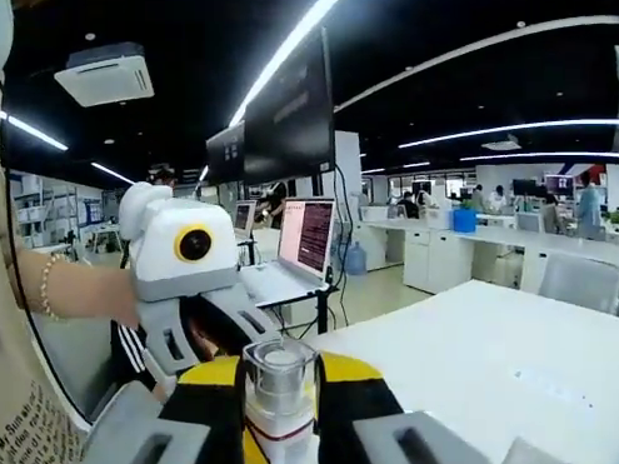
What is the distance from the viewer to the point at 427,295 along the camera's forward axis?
104.38 inches

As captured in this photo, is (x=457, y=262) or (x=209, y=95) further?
(x=209, y=95)

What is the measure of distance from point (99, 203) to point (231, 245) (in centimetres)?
612.4

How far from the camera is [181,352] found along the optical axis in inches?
4.91

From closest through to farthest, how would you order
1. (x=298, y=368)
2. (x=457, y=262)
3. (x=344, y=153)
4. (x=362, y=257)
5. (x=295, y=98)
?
1. (x=298, y=368)
2. (x=295, y=98)
3. (x=457, y=262)
4. (x=362, y=257)
5. (x=344, y=153)

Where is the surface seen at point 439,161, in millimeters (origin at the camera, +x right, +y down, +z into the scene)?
(2989, -1595, 5338)

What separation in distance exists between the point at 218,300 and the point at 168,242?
58 mm

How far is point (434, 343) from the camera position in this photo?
0.587 meters

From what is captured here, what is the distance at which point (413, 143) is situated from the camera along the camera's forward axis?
503.3 cm

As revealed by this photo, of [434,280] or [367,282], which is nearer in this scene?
[434,280]

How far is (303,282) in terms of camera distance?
75.1 centimetres

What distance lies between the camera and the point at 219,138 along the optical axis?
159.4cm

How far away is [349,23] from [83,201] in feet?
18.663

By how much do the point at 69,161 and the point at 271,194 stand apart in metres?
4.674

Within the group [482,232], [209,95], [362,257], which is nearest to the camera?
[482,232]

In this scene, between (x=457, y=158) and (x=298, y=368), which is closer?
(x=298, y=368)

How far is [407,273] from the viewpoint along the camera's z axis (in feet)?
9.919

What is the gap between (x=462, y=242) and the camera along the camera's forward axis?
2.360m

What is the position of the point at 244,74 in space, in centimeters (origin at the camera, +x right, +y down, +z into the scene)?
(-70.0, -182.5, 257.0)

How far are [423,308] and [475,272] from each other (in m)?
2.344

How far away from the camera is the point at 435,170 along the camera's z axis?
5.412 m

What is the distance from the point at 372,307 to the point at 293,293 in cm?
204.5

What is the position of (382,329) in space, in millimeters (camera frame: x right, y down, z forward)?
(213, 277, 700)
